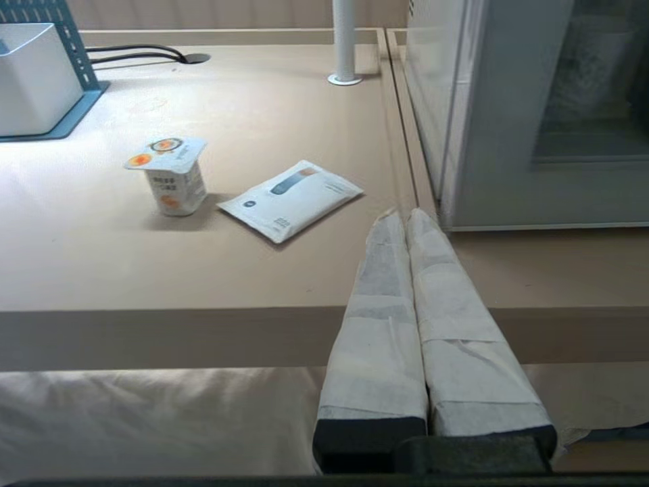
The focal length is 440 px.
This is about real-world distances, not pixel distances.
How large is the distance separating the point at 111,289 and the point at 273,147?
26.5cm

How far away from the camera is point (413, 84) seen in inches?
23.66

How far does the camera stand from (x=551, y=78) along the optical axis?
12.14 inches

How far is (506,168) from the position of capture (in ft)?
1.178

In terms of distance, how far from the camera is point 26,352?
1.385ft

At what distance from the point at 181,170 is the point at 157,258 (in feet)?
0.279

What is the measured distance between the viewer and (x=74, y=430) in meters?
0.732

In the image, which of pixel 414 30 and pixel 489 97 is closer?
pixel 489 97

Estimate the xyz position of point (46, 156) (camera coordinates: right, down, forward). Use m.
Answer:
(-0.346, -0.108, 0.581)

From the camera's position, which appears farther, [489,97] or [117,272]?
[117,272]

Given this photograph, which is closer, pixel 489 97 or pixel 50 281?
pixel 489 97

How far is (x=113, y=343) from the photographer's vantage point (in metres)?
0.407

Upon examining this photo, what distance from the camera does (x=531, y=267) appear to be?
0.382m

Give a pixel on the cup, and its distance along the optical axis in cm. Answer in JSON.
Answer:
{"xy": [168, 174], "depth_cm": 43.3}

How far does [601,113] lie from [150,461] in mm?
821

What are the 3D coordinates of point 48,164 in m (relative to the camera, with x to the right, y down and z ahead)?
(-0.334, -0.096, 0.566)

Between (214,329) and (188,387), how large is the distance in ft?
1.152

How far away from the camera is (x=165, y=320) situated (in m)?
0.382
